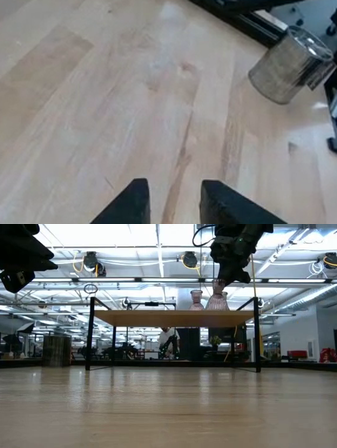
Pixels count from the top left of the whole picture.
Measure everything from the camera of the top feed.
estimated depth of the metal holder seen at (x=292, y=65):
53.2 centimetres
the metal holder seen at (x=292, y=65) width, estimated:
11.2 centimetres
